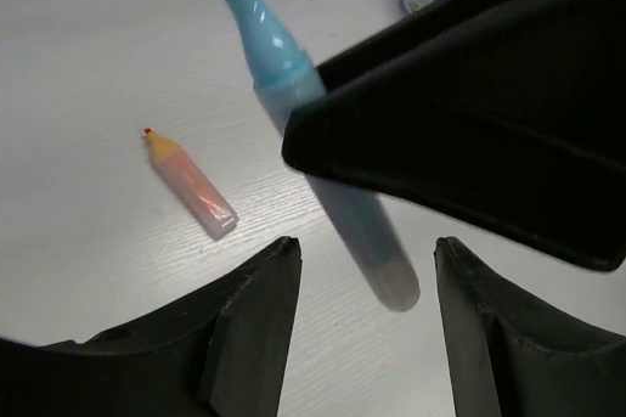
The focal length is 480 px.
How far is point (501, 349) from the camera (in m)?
0.07
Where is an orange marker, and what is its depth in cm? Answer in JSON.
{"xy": [175, 167], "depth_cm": 36.2}
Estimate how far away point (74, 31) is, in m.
0.39
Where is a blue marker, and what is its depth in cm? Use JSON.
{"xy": [288, 83], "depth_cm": 10.1}
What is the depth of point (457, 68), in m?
0.09
